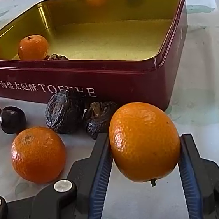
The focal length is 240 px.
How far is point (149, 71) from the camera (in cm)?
17.1
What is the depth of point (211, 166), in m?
0.09
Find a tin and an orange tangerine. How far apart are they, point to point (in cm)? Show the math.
Tin: at (76, 80), depth ≈ 19.1 cm
Orange tangerine: at (144, 141), depth ≈ 10.3 cm
Difference in the image plane ≈ 6.1 cm
Depth difference = 19.1 - 10.3 = 8.8 cm
Total distance = √(difference in the image plane² + depth difference²) = √(6.1² + 8.8²) = 10.7 cm
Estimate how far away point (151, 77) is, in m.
0.17
